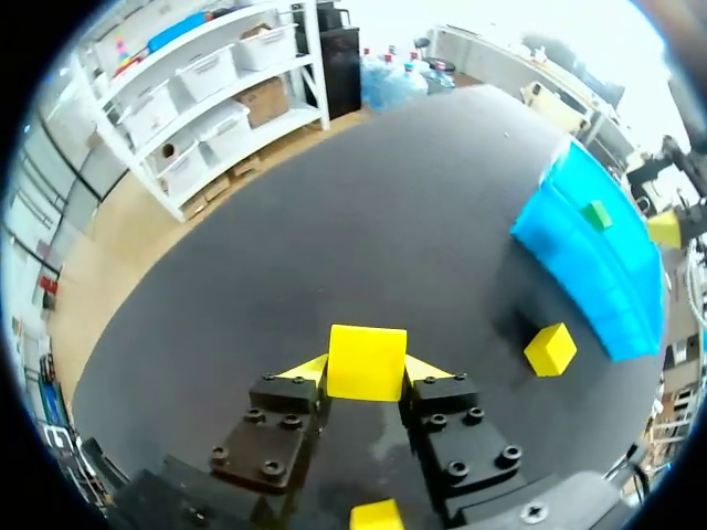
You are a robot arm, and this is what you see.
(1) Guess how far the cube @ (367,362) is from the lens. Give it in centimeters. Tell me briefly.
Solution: Roughly 9.7 cm from the viewpoint.
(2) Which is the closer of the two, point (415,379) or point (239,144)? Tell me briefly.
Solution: Point (415,379) is nearer the lens.
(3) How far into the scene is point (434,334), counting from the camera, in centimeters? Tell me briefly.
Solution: Looks like 16.0 cm.
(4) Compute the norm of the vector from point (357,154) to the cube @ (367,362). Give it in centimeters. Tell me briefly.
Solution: The distance is about 21.3 cm.
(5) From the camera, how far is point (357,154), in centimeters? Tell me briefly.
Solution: The depth is 23.0 cm.
